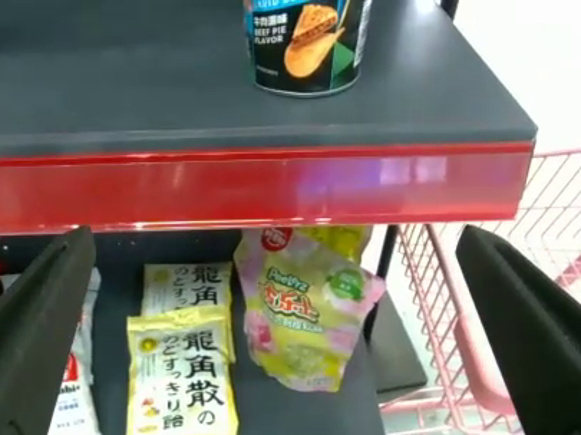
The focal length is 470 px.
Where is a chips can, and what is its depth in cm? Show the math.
Position in the image: (304, 33)
Opposite edges: (248, 48), (363, 48)
Apparent size = 363 - 248 = 115 px
True size ~ 6.2 cm
Distance from the camera = focal length * true size / apparent size = 470 * 6.2 / 115 = 25.3 cm
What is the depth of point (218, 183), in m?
0.236
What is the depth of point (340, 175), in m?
0.238
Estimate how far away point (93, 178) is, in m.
0.233
